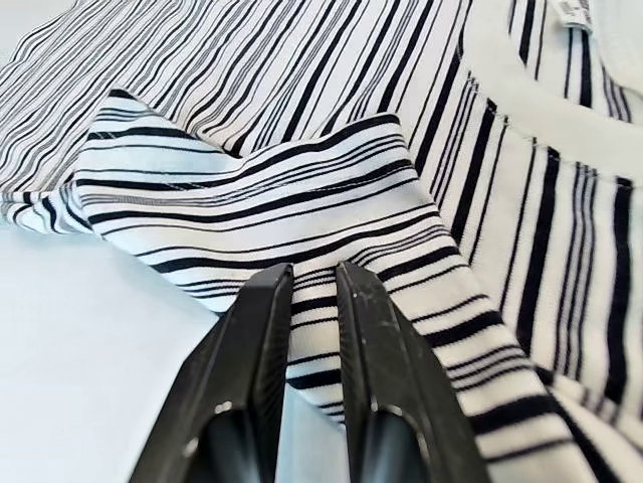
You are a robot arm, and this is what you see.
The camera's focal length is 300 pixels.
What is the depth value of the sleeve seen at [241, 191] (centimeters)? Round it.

about 12 cm

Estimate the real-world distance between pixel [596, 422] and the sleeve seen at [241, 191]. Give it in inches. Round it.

about 5 in

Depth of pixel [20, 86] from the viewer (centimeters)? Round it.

about 23 cm

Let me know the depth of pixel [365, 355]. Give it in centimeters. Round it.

about 6 cm

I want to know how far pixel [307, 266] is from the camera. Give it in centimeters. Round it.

about 11 cm

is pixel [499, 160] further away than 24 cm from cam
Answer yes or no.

no

